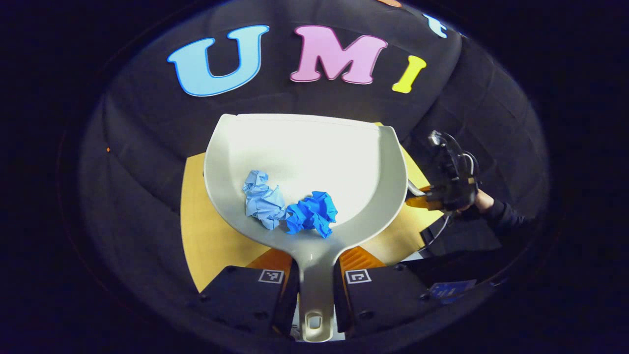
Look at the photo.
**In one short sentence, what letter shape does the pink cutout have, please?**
The pink cutout is shaped like the letter M.

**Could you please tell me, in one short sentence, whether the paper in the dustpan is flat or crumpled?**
The paper in the dustpan is crumpled.

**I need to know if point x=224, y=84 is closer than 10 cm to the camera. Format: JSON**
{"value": false}

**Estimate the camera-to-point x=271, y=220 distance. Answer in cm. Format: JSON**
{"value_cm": 14.3}

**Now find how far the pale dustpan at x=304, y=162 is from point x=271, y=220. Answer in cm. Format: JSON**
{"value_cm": 8.0}

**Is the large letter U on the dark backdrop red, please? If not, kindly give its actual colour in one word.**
Blue

